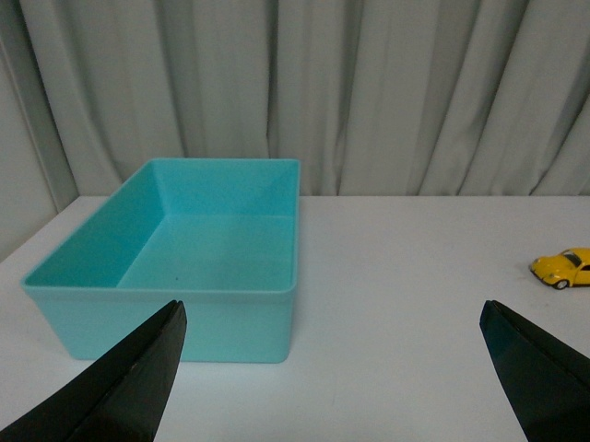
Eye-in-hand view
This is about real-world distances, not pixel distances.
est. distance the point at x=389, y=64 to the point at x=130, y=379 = 573 millimeters
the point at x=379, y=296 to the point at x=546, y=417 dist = 404 millimeters
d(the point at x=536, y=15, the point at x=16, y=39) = 737 millimeters
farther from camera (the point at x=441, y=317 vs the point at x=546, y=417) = the point at x=441, y=317
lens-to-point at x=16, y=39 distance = 523 millimeters
